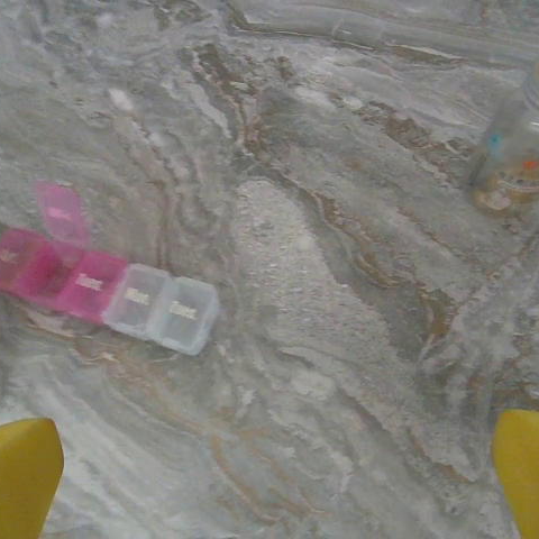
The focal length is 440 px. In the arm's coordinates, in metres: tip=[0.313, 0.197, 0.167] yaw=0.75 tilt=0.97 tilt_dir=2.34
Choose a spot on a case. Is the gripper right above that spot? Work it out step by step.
Case: pixel (97, 282)
Where the gripper would land: (285, 488)
Gap right in the image ≈ -0.105 m
Gap up in the image ≈ 0.107 m
Image right, in the arm's axes = (cos(yaw), sin(yaw)) = (cos(0.75), sin(0.75)) = (0.732, 0.682)
Image up, in the arm's axes = (-sin(yaw), cos(yaw)) = (-0.682, 0.732)
Move = gap right × image right + gap up × image up = -0.105 × (0.732, 0.682) + 0.107 × (-0.682, 0.732) = (-0.150, 0.007) m
New position = tip + move = (0.313, 0.197) + (-0.150, 0.007) = (0.163, 0.204) m
Distance to move = √((-0.150)² + 0.007²) = 0.150 m
Lined up (within 0.02 m)? 0.150 ≥ 0.02, so no
